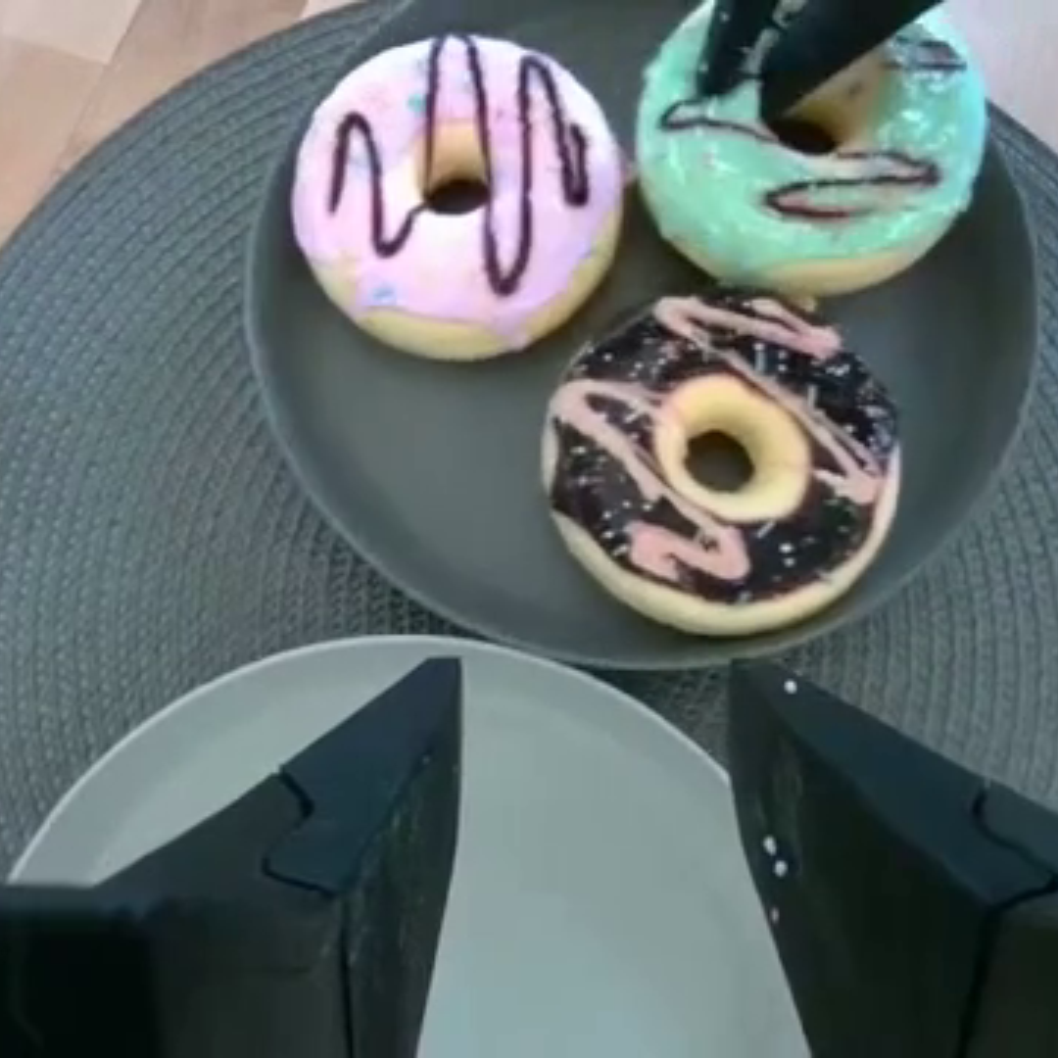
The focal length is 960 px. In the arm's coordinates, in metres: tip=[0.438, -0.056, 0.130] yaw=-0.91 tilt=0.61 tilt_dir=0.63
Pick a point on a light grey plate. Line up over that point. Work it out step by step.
Light grey plate: pixel (545, 880)
Going straight down, the gripper lands at: (513, 752)
Offset right in the picture: about 0.007 m
Offset up in the picture: about -0.028 m
Picture right, in the arm's axes = (cos(yaw), sin(yaw)) = (cos(-0.91), sin(-0.91)) = (0.614, -0.790)
Picture up, in the arm's axes = (-sin(yaw), cos(yaw)) = (0.790, 0.614)
Move = offset right * picture right + offset up * picture up = 0.007 * (0.614, -0.790) + (-0.028) * (0.790, 0.614) = (-0.018, -0.023) m
New position = tip + move = (0.438, -0.056) + (-0.018, -0.023) = (0.420, -0.079) m
Length of the move = sqrt((-0.018)^2 + (-0.023)^2) = 0.029 m
Lined up already (within 0.02 m)? 0.029 >= 0.02, so no
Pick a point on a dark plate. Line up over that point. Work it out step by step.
Dark plate: pixel (412, 504)
Going straight down, the gripper lands at: (513, 752)
Offset right in the picture: about -0.025 m
Offset up in the picture: about 0.060 m
Picture right, in the arm's axes = (cos(yaw), sin(yaw)) = (cos(-0.91), sin(-0.91)) = (0.614, -0.790)
Picture up, in the arm's axes = (-sin(yaw), cos(yaw)) = (0.790, 0.614)
Move = offset right * picture right + offset up * picture up = -0.025 * (0.614, -0.790) + 0.060 * (0.790, 0.614) = (0.032, 0.057) m
New position = tip + move = (0.438, -0.056) + (0.032, 0.057) = (0.470, 0.001) m
Length of the move = sqrt(0.032^2 + 0.057^2) = 0.065 m
Lined up already (within 0.02 m)? 0.065 >= 0.02, so no
